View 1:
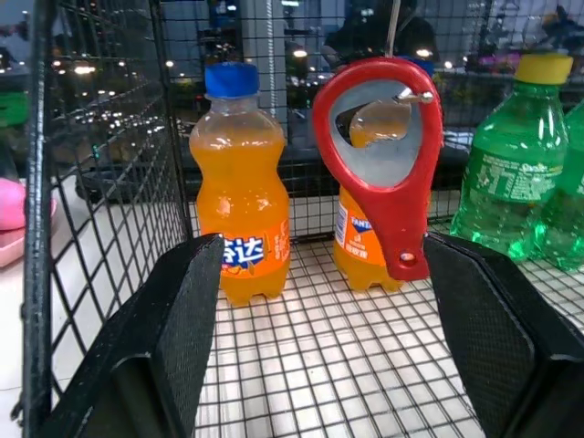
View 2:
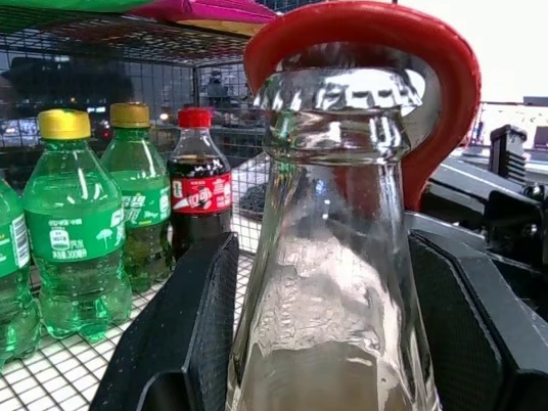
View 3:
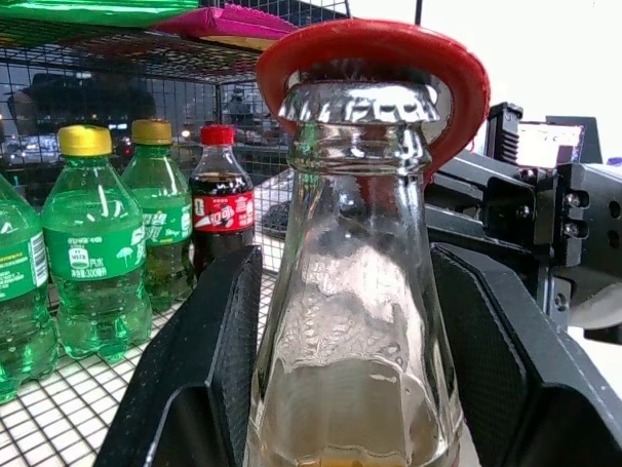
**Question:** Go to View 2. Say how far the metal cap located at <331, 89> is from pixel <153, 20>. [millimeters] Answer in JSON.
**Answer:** {"result_mm": 179}

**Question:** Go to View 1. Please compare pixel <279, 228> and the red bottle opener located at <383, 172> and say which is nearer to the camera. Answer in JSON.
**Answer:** {"result": "red bottle opener located at <383, 172>"}

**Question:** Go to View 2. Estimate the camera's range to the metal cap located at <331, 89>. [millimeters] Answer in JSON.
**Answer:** {"result_mm": 73}

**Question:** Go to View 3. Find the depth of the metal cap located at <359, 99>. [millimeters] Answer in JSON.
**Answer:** {"result_mm": 71}

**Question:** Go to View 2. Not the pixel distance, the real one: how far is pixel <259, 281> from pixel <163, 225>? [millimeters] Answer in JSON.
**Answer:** {"result_mm": 300}

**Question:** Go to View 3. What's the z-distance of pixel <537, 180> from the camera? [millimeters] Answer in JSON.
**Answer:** {"result_mm": 136}

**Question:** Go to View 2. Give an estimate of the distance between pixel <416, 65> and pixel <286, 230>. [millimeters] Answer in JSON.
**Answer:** {"result_mm": 42}

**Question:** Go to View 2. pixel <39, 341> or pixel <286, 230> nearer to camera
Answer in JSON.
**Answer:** {"result": "pixel <286, 230>"}

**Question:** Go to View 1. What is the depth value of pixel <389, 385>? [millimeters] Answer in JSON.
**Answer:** {"result_mm": 200}

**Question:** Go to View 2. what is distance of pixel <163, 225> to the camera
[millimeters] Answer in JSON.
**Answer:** {"result_mm": 370}

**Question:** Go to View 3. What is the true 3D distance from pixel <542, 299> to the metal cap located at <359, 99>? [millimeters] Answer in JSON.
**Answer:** {"result_mm": 100}

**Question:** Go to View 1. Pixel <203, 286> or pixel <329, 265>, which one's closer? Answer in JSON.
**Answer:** {"result": "pixel <203, 286>"}

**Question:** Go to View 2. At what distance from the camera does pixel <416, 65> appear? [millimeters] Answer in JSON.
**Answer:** {"result_mm": 78}

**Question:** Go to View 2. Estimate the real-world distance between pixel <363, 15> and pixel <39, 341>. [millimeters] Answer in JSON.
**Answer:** {"result_mm": 317}

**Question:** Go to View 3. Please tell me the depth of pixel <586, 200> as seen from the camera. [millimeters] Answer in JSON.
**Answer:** {"result_mm": 132}

